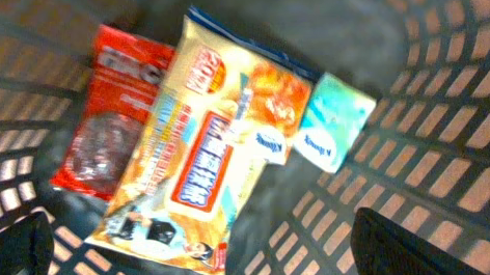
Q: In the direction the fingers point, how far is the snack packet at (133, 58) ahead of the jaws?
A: about 21.2 cm
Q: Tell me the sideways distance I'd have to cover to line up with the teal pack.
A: right: 12.2 cm
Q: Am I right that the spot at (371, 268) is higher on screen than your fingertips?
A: no
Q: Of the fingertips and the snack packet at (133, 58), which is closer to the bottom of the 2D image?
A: the fingertips
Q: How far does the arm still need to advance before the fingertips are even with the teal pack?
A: about 19.9 cm
